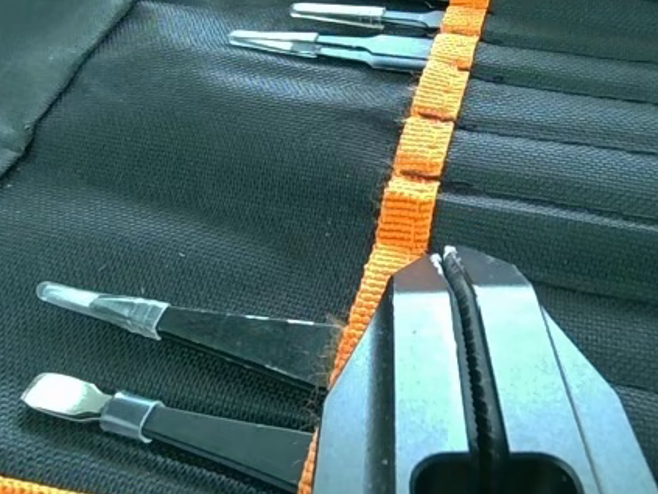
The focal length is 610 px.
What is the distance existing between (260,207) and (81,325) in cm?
3.8

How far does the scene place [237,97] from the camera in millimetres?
139

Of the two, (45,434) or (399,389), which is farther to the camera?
(45,434)

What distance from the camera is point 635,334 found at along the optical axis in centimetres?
10.0

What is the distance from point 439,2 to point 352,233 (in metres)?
0.072

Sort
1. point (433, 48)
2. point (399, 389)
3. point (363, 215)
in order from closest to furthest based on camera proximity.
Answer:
point (399, 389) → point (363, 215) → point (433, 48)

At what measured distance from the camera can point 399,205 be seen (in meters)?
0.116

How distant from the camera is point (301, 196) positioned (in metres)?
0.122

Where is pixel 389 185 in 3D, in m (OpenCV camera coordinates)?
(0.012, -0.012, 0.120)

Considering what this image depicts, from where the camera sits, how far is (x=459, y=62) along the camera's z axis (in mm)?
140

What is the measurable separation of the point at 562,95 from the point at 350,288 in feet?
0.221

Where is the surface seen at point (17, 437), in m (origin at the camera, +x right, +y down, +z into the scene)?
(-0.049, 0.030, 0.102)

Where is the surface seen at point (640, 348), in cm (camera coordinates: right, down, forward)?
(5.2, 1.7, 9.9)

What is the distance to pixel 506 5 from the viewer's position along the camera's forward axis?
0.484 ft

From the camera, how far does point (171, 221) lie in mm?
123

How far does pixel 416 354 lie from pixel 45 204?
9.4 centimetres

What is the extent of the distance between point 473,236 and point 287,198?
0.123 feet

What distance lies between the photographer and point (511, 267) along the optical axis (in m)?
0.087

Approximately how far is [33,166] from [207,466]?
0.079 metres

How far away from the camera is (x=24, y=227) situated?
4.95 inches

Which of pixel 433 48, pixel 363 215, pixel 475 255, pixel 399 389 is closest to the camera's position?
pixel 399 389

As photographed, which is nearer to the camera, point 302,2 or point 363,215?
point 363,215
